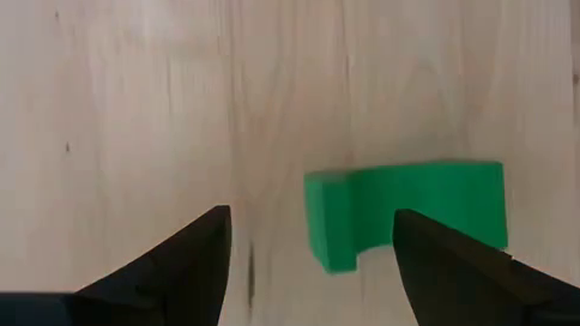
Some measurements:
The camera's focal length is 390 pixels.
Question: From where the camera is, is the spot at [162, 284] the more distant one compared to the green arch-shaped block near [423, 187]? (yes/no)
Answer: No

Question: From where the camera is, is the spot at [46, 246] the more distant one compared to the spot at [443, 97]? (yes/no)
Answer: No

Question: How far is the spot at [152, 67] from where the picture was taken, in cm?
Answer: 13.7 centimeters

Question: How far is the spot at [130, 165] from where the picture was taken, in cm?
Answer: 13.7 centimeters

